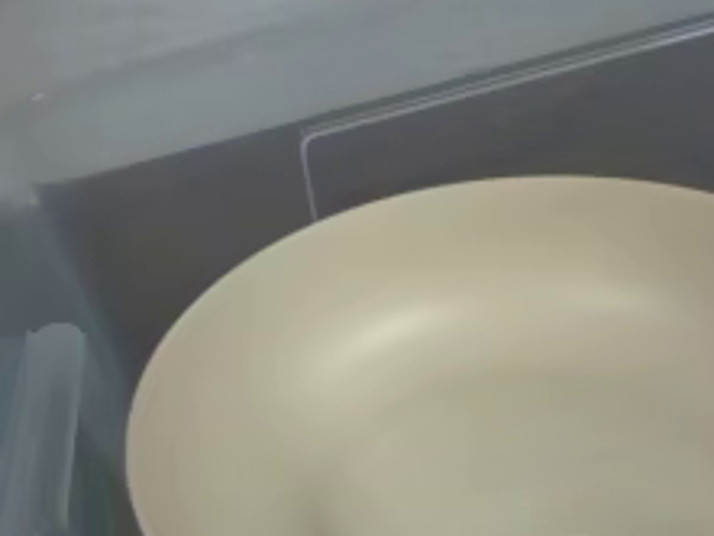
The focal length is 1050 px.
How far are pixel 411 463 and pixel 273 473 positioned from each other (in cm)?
4.2

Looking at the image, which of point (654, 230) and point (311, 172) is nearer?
point (654, 230)

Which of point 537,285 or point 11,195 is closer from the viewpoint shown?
point 11,195

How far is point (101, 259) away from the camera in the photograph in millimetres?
364

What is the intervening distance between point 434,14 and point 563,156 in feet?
0.235

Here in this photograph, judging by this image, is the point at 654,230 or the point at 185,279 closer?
the point at 654,230

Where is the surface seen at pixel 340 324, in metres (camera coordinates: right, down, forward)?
(-0.006, 0.018, 0.334)

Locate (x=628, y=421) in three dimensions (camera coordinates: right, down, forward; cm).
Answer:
(7.9, 4.5, 31.4)

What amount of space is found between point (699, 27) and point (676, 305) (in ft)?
0.332

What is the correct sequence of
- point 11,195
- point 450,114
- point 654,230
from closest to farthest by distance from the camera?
point 11,195 < point 654,230 < point 450,114

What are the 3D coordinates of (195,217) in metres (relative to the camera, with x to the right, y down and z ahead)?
(-0.057, -0.018, 0.366)

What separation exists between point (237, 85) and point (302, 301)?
0.252 feet

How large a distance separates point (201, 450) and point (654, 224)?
0.157 meters

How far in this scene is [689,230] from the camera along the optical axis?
0.328 m

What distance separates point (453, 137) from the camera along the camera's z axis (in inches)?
14.46

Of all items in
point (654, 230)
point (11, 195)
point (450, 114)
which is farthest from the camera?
point (450, 114)

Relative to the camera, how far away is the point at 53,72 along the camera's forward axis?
1.944ft

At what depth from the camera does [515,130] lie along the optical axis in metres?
0.370

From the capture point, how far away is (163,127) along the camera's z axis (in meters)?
0.349

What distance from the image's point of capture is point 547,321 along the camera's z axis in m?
0.341

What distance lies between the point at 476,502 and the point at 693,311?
91 mm

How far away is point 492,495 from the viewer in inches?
11.73

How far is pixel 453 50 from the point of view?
353mm
